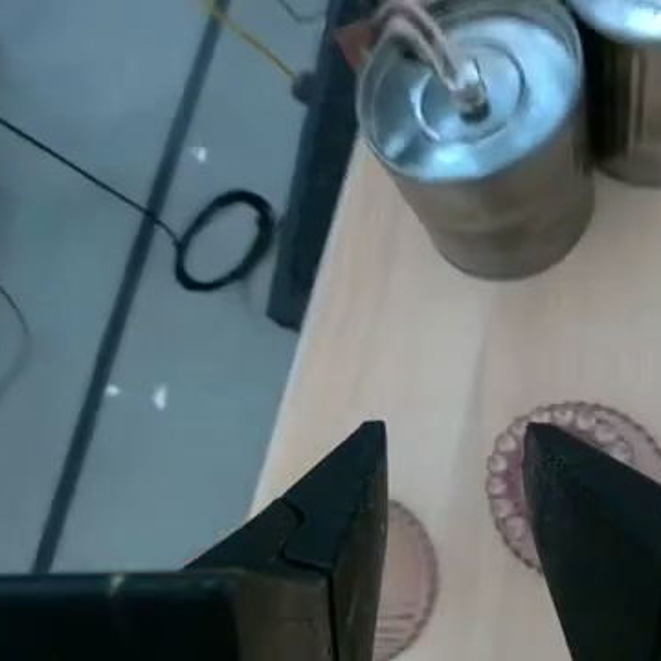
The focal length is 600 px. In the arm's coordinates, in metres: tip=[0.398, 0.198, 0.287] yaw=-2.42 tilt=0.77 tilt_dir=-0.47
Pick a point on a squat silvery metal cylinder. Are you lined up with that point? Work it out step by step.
Squat silvery metal cylinder: at (481, 153)
Where the gripper would land if it went straight down: (543, 503)
Gap right in the image ≈ 0.001 m
Gap up in the image ≈ 0.099 m
Image right, in the arm's axes = (cos(yaw), sin(yaw)) = (cos(-2.42), sin(-2.42)) = (-0.751, -0.661)
Image up, in the arm's axes = (-sin(yaw), cos(yaw)) = (0.661, -0.751)
Move = gap right × image right + gap up × image up = 0.001 × (-0.751, -0.661) + 0.099 × (0.661, -0.751) = (0.065, -0.075) m
New position = tip + move = (0.398, 0.198) + (0.065, -0.075) = (0.463, 0.123) m
Distance to move = √(0.065² + (-0.075)²) = 0.099 m
Lined up (within 0.02 m)? 0.099 ≥ 0.02, so no
